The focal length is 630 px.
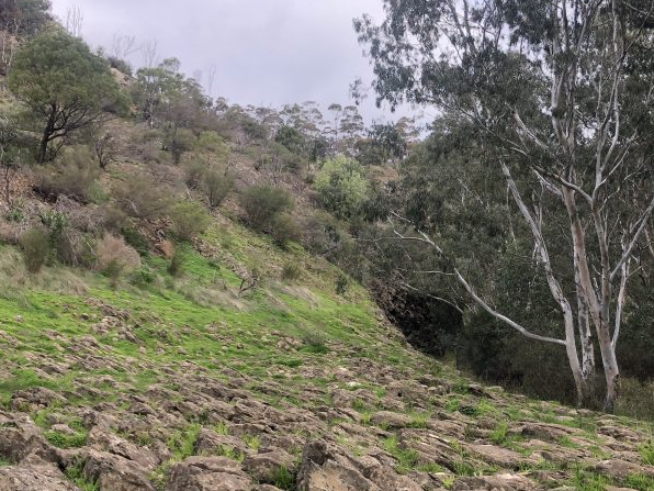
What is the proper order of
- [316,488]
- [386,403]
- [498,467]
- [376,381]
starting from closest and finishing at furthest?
[316,488] < [498,467] < [386,403] < [376,381]

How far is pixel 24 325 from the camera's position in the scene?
14.4 meters

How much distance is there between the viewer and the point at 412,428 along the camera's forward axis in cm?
901

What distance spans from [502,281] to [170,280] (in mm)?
12197

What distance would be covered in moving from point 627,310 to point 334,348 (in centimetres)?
1042

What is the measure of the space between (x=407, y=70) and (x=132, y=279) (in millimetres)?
11472

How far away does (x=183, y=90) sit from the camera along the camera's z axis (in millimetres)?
53801

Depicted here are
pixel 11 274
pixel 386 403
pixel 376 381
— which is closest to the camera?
pixel 386 403

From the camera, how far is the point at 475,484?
5542 mm

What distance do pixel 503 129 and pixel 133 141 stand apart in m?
27.5

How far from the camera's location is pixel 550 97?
1866cm

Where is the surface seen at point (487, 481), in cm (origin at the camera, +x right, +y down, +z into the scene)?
(152, 224, 566)

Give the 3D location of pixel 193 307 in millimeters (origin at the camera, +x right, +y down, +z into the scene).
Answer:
(-4519, 2173, 22420)

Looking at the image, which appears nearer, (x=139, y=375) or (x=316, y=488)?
(x=316, y=488)

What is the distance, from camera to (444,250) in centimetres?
2410

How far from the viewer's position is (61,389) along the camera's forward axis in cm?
994

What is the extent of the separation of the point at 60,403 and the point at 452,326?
78.4 ft

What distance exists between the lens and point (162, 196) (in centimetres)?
3020

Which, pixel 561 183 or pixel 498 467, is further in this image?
pixel 561 183

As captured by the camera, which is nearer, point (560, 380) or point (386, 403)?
point (386, 403)

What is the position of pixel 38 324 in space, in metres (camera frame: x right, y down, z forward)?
(-6.40, 1.82, 15.04)

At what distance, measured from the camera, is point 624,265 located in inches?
724

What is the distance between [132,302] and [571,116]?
1390cm
